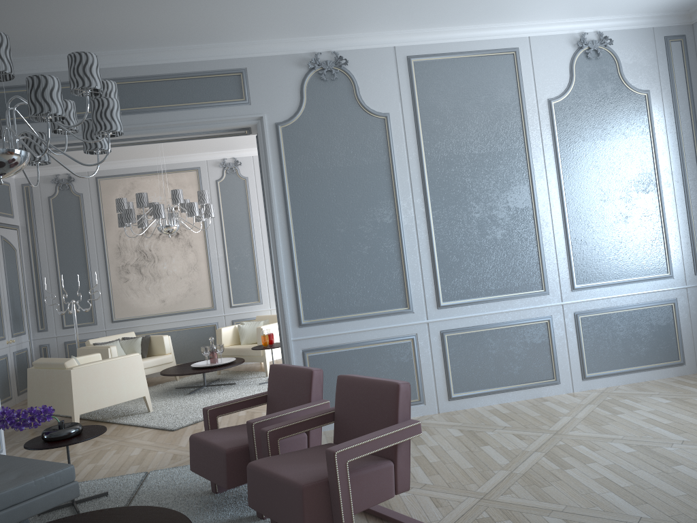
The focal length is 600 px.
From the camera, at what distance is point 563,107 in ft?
14.8

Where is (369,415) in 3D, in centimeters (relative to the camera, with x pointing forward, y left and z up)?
(264, -9, -72)

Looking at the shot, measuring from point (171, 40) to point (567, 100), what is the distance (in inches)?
113

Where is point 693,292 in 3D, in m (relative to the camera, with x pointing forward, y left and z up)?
(4.59, -2.62, -0.32)

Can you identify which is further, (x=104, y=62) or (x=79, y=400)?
(x=79, y=400)

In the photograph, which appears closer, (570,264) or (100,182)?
(570,264)

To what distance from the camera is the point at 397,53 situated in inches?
172

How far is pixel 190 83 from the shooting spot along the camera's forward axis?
13.7 ft

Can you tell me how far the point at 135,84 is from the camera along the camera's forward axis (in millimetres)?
4131

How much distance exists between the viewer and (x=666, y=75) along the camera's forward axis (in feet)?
15.2

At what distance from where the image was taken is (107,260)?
757 cm

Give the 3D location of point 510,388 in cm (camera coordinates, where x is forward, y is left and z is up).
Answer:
(438, -118, -100)

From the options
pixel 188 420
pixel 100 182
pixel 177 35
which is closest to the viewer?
pixel 177 35

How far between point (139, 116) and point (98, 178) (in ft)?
12.6

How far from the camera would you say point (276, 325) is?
6.81 metres

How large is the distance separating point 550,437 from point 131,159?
602 centimetres

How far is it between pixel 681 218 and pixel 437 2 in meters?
2.50

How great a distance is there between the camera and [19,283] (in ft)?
23.8

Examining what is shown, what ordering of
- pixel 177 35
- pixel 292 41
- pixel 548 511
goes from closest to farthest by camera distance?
pixel 548 511, pixel 177 35, pixel 292 41

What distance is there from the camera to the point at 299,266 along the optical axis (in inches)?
167

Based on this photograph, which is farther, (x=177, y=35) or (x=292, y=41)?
(x=292, y=41)

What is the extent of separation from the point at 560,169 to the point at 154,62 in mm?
3009

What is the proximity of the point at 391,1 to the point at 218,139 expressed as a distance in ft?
12.1
